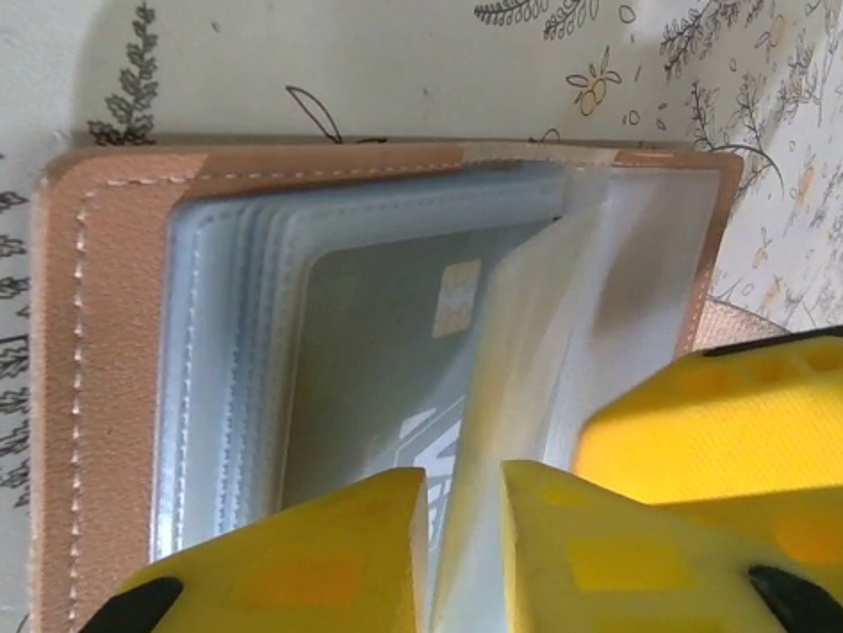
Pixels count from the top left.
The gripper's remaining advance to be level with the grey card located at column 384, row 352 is 0.7 cm.
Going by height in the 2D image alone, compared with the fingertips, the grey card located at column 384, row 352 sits higher.
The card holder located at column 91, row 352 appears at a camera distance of 7.0 cm.
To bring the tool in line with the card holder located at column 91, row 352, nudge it left.
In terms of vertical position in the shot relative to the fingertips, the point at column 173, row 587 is further down.
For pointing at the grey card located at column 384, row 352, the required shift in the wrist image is up.
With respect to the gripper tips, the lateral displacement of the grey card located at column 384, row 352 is 1.1 cm to the left.
